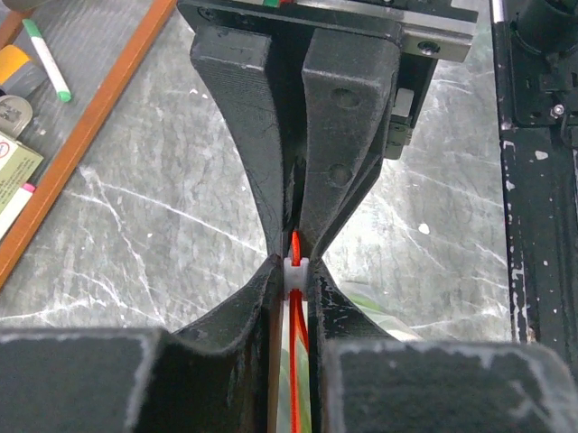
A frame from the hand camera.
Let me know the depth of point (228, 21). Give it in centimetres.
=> 10.2
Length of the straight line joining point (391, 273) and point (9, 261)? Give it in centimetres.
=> 38.0
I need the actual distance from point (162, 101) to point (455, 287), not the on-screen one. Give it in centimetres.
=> 36.3
